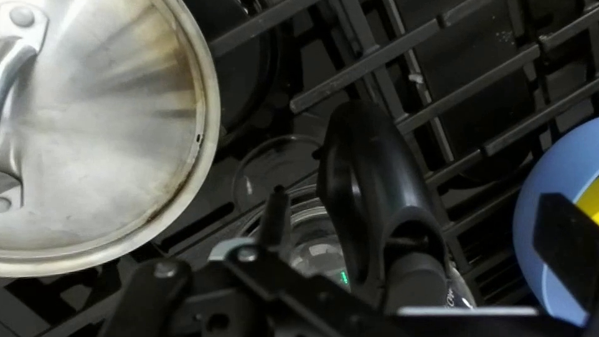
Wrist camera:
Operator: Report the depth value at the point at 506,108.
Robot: The depth of the point at 506,108 is 33.5 centimetres.
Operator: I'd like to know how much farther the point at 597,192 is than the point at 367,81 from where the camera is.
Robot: The additional distance from the camera to the point at 597,192, beyond the point at 367,81, is 5.2 centimetres.
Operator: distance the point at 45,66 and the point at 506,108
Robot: A string stretched from the point at 45,66 to the point at 506,108 would measure 29.7 centimetres.
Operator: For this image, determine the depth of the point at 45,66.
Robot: The point at 45,66 sits 22.0 centimetres from the camera.
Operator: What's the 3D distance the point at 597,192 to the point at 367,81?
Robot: distance from the point at 597,192 to the point at 367,81 is roughly 20.5 centimetres
